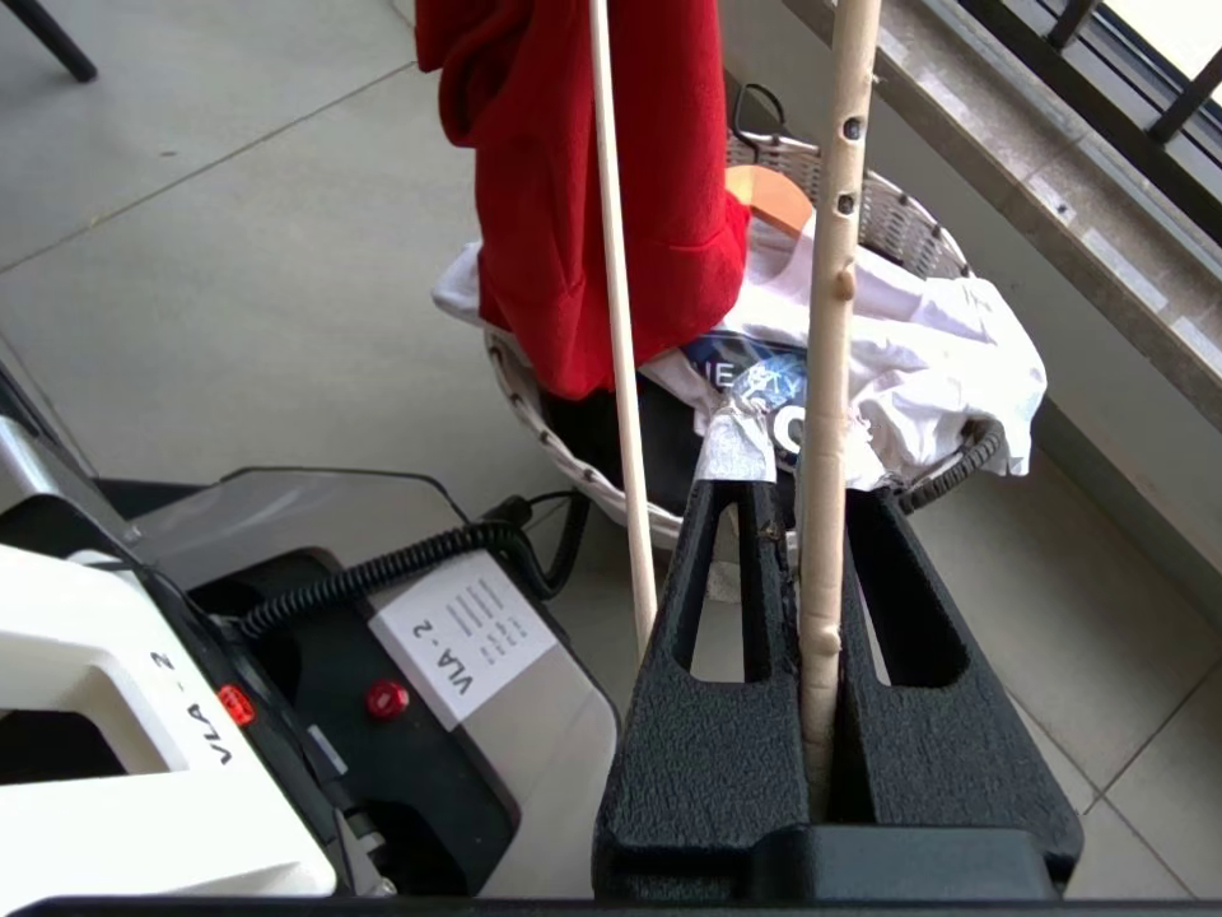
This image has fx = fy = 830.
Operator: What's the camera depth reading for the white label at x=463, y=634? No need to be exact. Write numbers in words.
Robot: Sixty-one centimetres.
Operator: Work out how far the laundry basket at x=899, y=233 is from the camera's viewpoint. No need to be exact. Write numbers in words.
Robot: Sixty-nine centimetres.
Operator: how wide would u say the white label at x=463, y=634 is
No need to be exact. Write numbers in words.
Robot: Ten centimetres.
